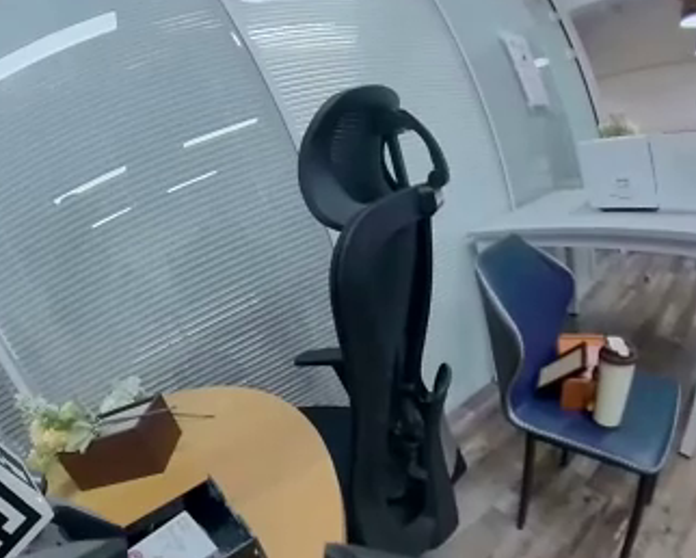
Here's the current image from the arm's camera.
depth order the point at (206, 241) vs the point at (506, 228) - farther	The point at (506, 228).
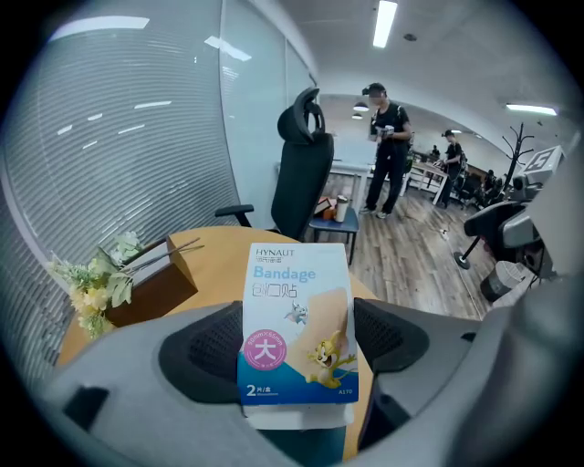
depth order the point at (390, 198) vs the point at (240, 308) - farther	The point at (390, 198).
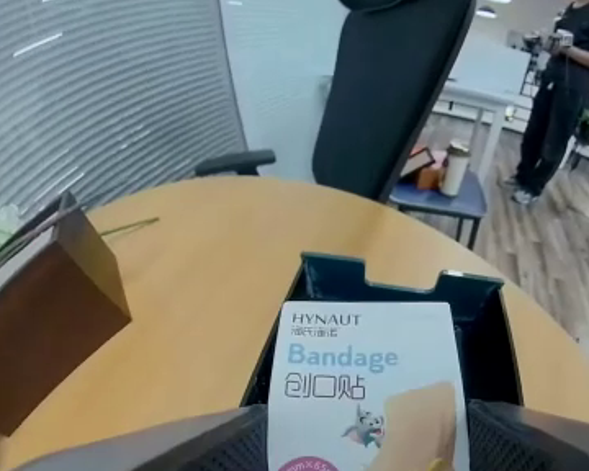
depth order the point at (560, 205) vs the point at (324, 411) - farther	The point at (560, 205).
